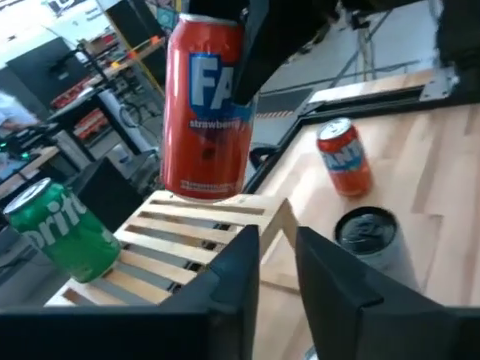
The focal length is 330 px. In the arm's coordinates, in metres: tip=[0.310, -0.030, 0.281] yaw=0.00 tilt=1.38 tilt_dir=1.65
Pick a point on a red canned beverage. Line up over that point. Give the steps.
Red canned beverage: pixel (207, 104)
Spot straight below the gripper: below the image
Offset right in the image ≈ -0.029 m
Offset up in the image ≈ 0.117 m
Image right, in the arm's axes = (cos(yaw), sin(yaw)) = (cos(0.00), sin(0.00)) = (1.000, 0.000)
Image up, in the arm's axes = (-sin(yaw), cos(yaw)) = (0.000, 1.000)
Move = offset right × image right + offset up × image up = -0.029 × (1.000, 0.000) + 0.117 × (0.000, 1.000) = (-0.029, 0.117) m
Target = tip + move = (0.310, -0.030) + (-0.029, 0.117) = (0.281, 0.087) m
Length of the move = √((-0.029)² + 0.117²) = 0.121 m
Lined up already (within 0.02 m)? 0.121 ≥ 0.02, so no
